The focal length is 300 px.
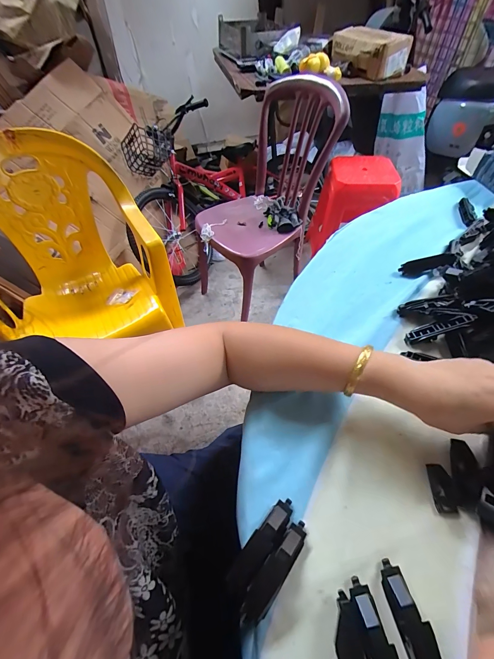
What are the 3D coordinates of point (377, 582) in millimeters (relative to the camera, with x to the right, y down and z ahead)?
(107, 208, 250)

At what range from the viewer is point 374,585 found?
248 mm

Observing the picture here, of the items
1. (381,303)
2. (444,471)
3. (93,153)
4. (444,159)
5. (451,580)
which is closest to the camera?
(451,580)

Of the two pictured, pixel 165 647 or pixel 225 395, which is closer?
pixel 165 647

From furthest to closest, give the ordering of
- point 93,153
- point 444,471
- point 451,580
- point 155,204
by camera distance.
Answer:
point 155,204 → point 93,153 → point 444,471 → point 451,580

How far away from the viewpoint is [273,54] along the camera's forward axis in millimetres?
1515

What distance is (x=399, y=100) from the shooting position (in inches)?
67.31

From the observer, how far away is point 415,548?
0.869 ft

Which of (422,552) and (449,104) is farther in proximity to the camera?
(449,104)

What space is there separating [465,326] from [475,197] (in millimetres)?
389

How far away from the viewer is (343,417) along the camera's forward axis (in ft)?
1.08

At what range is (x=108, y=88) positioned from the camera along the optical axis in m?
1.82

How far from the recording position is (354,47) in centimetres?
140.9

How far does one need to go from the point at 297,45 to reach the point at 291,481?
1.90m

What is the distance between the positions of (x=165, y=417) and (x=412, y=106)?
6.872 ft

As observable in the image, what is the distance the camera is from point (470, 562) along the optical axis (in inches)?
10.11

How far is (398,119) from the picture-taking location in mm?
1832

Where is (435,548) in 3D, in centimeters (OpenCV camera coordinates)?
(16.4, 19.0, 26.4)

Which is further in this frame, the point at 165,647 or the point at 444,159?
the point at 444,159

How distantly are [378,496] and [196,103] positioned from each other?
202.0cm

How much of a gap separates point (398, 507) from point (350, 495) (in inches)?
1.69

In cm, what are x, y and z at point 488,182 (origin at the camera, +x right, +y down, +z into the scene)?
(48.8, -29.7, 61.4)

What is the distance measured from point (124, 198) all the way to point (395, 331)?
1.06 metres
